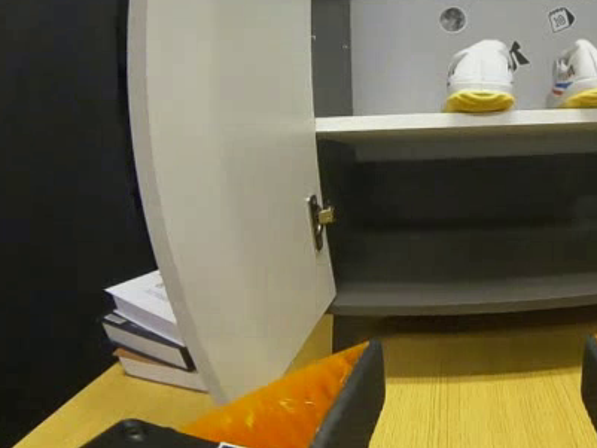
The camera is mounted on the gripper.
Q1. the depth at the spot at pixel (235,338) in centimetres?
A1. 30

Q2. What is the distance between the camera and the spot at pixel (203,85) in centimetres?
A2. 26

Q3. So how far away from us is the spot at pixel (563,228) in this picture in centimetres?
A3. 55

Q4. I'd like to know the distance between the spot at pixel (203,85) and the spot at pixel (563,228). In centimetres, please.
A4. 50

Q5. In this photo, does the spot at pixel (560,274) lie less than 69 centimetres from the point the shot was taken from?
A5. yes

